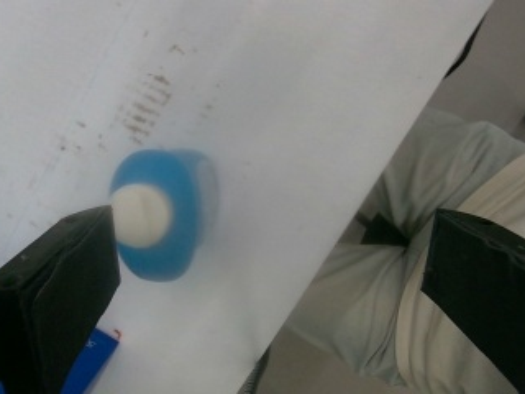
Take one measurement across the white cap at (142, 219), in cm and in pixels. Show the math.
Real size ≈ 3.2 cm
Endpoints: (142, 184), (142, 247)
Size in the image = 247 - 184 = 63 px
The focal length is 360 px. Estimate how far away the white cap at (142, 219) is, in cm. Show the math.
Distance from the camera = focal length × real size / size in the image = 360 × 3.2 / 63 = 18.3 cm
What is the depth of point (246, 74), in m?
0.354
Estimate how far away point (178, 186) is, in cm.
20.1
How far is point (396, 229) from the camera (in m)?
0.577
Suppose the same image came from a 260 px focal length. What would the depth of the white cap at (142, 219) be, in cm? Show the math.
Distance from the camera = focal length × real size / size in the image = 260 × 3.2 / 63 = 13.2 cm
